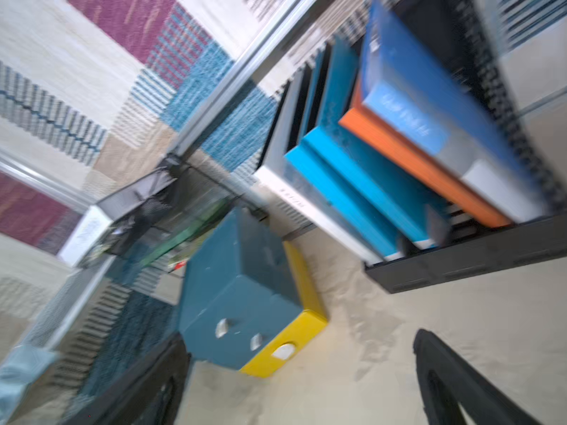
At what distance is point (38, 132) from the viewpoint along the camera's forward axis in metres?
0.606

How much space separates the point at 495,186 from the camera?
0.759 feet

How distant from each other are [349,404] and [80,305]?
2.318 ft

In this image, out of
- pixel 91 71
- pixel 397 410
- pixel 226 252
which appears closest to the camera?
pixel 397 410

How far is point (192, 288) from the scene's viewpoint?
1.542 ft

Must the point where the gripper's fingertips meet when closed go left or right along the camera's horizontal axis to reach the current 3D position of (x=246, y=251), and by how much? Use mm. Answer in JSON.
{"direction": "left", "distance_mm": 69}

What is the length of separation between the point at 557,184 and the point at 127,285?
0.988 m

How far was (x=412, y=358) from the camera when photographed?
13.44 inches

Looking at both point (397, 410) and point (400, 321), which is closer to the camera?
point (397, 410)

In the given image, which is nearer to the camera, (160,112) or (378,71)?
(378,71)

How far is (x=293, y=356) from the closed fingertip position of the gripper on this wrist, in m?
0.466

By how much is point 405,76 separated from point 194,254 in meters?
0.512

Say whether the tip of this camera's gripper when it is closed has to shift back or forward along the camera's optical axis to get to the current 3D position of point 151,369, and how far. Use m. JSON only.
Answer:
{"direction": "back", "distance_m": 0.018}

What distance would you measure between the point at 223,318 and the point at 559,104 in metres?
0.649

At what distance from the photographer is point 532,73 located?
1.226ft

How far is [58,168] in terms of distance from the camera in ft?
2.217

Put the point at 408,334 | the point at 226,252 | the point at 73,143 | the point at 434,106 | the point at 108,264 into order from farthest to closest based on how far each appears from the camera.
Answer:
the point at 108,264 → the point at 73,143 → the point at 226,252 → the point at 408,334 → the point at 434,106

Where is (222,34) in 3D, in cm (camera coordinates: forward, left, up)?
(41.4, 10.2, 28.4)

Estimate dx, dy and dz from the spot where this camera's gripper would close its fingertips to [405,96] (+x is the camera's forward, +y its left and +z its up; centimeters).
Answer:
(9.7, -9.6, 14.0)

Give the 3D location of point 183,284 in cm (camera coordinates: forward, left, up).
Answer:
(51.8, 20.6, -14.0)

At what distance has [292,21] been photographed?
356 mm

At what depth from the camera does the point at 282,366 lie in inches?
20.06

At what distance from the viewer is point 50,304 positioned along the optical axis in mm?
635

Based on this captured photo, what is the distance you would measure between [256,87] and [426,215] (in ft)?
1.221

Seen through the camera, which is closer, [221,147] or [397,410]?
[397,410]

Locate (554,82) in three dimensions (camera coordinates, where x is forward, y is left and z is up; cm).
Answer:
(37.6, -46.6, 20.8)

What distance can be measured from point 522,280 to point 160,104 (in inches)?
26.83
